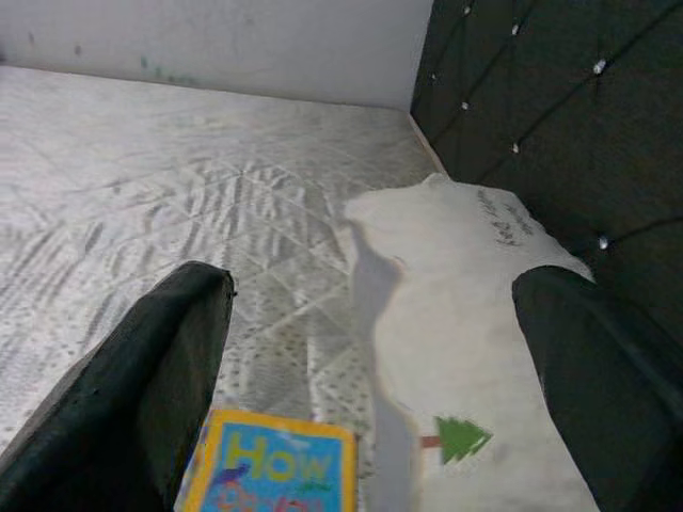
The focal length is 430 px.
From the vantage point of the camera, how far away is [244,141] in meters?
1.099

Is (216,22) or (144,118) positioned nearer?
(144,118)

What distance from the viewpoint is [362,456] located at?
19.31 inches

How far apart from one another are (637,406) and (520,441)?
348mm

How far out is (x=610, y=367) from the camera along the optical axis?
0.071 m

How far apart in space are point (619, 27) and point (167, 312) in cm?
70.7

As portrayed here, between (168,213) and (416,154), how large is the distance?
664mm

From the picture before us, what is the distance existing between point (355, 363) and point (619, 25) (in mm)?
569

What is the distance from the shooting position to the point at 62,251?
2.240 feet

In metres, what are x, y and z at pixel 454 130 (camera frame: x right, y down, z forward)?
(0.279, -0.299, 1.065)

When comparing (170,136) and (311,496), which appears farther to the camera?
(170,136)

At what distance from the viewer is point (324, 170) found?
3.364 ft

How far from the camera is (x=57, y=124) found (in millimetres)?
1039

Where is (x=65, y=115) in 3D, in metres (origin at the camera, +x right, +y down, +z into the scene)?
(-0.686, -0.341, 1.083)

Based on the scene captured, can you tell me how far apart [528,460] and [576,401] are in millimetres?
331

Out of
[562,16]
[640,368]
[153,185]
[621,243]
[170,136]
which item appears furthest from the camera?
[170,136]

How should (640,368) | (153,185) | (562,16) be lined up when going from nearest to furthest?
(640,368), (562,16), (153,185)

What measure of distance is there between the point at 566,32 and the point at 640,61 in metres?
0.173

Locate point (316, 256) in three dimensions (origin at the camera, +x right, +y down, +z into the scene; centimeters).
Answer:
(-4.2, 0.8, 76.1)

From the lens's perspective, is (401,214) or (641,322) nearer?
(641,322)

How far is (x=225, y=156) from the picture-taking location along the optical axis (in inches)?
40.16

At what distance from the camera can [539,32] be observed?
2.433 ft

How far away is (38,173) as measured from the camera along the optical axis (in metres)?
0.857
